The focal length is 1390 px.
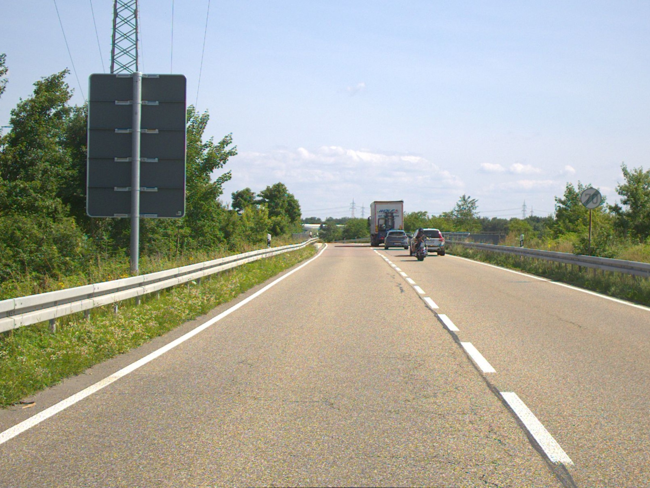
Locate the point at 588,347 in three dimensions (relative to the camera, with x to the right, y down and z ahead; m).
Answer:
(3.42, 1.33, 18.04)

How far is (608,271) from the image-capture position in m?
37.0

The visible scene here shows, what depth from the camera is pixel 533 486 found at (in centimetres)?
824

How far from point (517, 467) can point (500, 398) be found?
3.60 metres

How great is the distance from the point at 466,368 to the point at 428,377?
1.12 m

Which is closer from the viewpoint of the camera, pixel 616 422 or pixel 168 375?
pixel 616 422

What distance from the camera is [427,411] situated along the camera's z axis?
11569mm

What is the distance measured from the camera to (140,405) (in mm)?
11828

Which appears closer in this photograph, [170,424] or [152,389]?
[170,424]

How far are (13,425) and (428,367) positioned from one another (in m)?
5.88

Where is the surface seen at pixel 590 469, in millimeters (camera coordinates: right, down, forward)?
(1681, 1418, 8808)

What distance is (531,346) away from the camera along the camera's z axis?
59.6 ft

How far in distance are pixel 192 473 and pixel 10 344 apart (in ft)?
19.2

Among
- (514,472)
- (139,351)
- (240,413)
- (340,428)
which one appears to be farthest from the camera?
(139,351)

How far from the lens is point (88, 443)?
9.77 meters

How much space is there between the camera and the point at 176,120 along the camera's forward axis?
32.0m

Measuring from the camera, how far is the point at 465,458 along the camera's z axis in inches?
362

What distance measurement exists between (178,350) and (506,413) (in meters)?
6.38

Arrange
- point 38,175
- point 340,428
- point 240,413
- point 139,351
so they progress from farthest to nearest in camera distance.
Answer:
1. point 38,175
2. point 139,351
3. point 240,413
4. point 340,428

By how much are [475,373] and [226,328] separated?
22.8ft

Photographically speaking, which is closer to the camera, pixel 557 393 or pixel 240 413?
pixel 240 413

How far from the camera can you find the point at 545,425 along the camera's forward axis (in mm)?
10806

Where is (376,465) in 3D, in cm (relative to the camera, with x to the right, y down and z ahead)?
(33, 140, 889)
